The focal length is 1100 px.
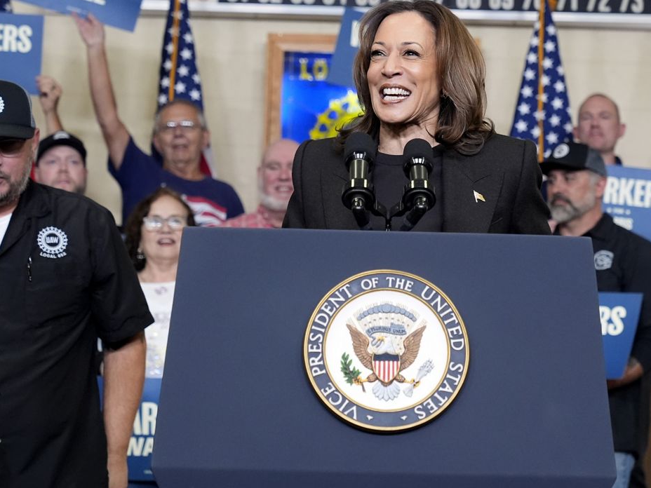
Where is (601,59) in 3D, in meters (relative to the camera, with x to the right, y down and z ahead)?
(1.77, -1.18, 7.04)

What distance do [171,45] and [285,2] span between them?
81 centimetres

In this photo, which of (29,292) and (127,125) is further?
(127,125)

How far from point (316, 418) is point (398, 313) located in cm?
19

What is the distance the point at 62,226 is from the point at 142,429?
137 centimetres

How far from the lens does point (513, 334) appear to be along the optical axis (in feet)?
5.15

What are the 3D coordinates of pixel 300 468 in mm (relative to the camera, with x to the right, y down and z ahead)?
(-34, 305, 1493)

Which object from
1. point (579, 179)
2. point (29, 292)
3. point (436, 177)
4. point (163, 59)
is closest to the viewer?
point (436, 177)

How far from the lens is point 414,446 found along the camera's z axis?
1.51 metres

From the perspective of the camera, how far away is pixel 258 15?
275 inches

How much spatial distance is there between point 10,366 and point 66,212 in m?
0.43

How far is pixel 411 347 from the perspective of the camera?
1534 mm

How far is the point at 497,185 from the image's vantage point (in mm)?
2096

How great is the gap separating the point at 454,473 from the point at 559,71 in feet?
17.4

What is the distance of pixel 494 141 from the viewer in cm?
216

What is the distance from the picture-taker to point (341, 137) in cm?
221

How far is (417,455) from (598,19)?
5.92 metres

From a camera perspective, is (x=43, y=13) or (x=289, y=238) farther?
(x=43, y=13)

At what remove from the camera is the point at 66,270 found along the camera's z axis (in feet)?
9.05

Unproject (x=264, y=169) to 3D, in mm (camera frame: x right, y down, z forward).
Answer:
(-298, -362, 5342)

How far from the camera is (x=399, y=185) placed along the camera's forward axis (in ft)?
7.01

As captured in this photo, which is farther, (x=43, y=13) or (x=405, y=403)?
(x=43, y=13)

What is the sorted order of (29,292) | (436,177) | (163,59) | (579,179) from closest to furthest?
(436,177)
(29,292)
(579,179)
(163,59)
